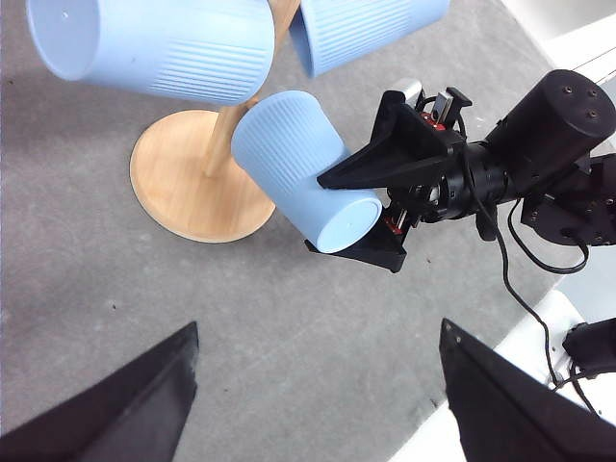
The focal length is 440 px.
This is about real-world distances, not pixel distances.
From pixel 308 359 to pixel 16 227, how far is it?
28.6 centimetres

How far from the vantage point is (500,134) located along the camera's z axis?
0.330m

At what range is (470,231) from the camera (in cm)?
58.3

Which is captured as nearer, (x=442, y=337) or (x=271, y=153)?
(x=442, y=337)

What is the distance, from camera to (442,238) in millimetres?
559

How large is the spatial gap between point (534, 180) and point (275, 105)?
7.87 inches

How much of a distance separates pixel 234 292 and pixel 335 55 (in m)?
0.238

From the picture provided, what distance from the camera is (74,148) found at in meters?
0.424

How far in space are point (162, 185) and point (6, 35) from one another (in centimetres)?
22.6

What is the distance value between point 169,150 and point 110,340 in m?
0.191

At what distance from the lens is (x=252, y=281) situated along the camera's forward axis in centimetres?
44.0

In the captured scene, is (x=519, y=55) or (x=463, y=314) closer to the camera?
(x=463, y=314)

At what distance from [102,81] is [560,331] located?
0.593m

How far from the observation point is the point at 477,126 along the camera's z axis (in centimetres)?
67.6

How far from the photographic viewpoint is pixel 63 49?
20.5 centimetres

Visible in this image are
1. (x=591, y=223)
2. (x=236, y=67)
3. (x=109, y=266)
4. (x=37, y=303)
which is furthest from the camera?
(x=109, y=266)

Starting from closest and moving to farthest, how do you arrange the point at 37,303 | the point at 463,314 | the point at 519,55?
the point at 37,303 → the point at 463,314 → the point at 519,55

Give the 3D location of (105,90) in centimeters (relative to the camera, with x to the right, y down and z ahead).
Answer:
(-22.5, -14.6, 46.0)

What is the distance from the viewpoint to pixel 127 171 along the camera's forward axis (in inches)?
17.15

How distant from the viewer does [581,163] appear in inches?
12.74

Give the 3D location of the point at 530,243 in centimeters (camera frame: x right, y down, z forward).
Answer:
(29.6, 1.9, 61.8)

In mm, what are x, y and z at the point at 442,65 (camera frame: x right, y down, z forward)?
(194, -263, 702)

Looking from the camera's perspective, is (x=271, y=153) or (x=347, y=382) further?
(x=347, y=382)
